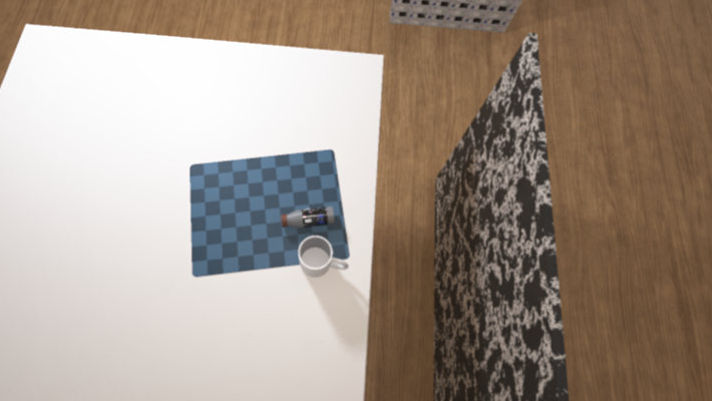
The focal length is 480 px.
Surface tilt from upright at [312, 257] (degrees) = 90
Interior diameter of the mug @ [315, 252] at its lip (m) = 0.07
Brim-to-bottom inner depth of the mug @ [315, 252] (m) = 0.09
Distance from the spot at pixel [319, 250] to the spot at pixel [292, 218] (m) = 0.10
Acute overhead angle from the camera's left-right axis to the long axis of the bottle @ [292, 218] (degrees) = 8
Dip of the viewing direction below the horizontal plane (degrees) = 70
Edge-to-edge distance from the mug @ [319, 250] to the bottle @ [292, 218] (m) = 0.04
